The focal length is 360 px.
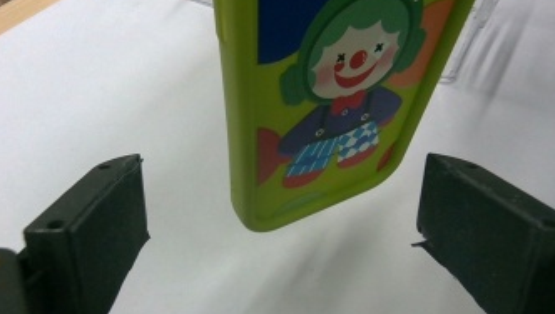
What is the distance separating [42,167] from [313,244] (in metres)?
0.179

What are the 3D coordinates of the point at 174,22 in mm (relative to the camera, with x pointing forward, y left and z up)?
(315, 92, 120)

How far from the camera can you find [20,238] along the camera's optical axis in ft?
0.648

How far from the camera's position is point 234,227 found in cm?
19.9

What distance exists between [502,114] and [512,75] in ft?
0.131

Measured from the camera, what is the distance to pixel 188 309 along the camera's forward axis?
0.175m

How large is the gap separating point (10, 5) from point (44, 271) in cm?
45.0

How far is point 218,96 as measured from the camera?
0.259m

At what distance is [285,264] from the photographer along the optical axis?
0.187 metres

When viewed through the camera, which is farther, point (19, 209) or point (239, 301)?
point (19, 209)

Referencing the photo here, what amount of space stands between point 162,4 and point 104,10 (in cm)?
5.7

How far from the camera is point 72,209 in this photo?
0.222ft

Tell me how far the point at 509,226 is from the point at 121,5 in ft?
1.193

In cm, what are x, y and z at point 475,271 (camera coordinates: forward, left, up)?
(8.4, -4.4, -2.5)

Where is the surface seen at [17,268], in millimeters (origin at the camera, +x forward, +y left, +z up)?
(58, 43, -19)

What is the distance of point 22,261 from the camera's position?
6.2 cm

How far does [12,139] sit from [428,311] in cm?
27.7

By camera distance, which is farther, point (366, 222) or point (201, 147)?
point (201, 147)

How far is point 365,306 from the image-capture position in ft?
0.572

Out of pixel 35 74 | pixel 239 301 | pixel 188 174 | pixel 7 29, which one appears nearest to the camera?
pixel 239 301

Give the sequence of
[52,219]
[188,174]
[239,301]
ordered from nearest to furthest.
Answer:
[52,219] → [239,301] → [188,174]

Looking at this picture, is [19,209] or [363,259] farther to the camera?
[19,209]

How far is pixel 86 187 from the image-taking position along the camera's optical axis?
0.077m
